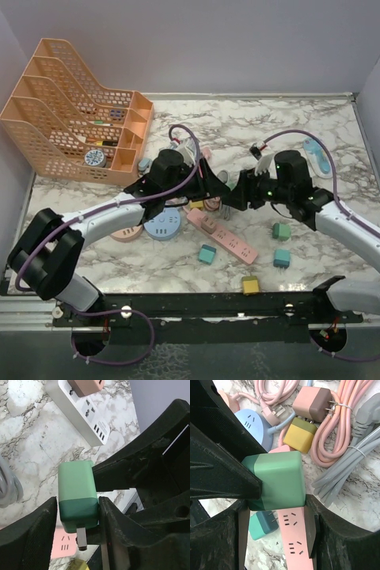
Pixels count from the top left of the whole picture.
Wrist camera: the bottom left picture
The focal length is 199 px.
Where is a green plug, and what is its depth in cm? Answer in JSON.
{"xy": [76, 487], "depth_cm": 13.6}
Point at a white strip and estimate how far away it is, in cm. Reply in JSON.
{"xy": [88, 415], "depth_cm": 36.3}
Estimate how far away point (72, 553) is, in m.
0.325
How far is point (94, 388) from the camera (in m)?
0.315
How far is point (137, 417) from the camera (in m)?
0.652
